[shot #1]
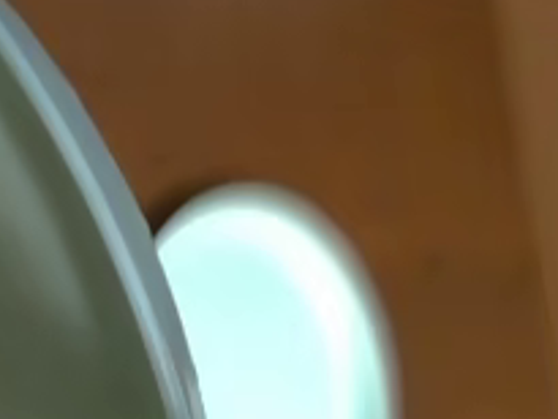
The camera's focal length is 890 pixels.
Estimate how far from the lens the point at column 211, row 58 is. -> Roughly 480mm.
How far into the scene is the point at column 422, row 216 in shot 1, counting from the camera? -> About 608mm.
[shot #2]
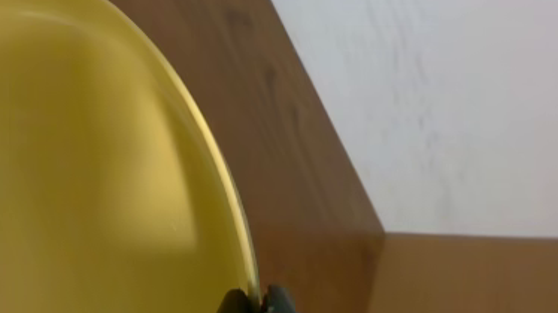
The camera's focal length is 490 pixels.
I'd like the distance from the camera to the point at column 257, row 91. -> I'd say 590mm.
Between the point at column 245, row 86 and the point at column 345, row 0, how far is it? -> Looks like 166mm.
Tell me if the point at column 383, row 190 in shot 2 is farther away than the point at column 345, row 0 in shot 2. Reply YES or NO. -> YES
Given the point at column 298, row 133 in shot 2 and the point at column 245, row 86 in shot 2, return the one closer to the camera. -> I'd say the point at column 245, row 86 in shot 2.
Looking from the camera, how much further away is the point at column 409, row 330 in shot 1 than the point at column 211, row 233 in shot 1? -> Close to 124mm.
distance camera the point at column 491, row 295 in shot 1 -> 650mm, roughly.
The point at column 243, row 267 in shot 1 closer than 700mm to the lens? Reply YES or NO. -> YES
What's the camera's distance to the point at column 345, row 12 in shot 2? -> Approximately 612mm.
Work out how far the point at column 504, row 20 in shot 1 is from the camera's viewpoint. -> 770mm or so.
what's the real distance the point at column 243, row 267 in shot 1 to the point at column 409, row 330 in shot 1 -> roughly 152mm
